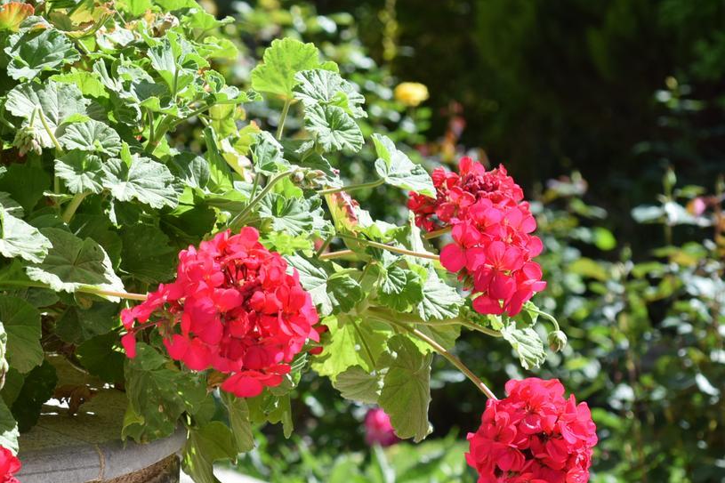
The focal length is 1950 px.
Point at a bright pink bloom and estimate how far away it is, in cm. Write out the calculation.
Pixel: (229, 313)
Opposite edges: (125, 309), (321, 329)
Apparent span = sqrt((321 - 125)^2 + (329 - 309)^2) = 197 px
True span ≈ 13.0 cm
Depth = focal length * true span / apparent span = 1950 * 13.0 / 197 = 128.7 cm
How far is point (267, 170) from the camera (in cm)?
147.9
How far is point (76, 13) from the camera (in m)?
1.581
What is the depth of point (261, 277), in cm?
128.0
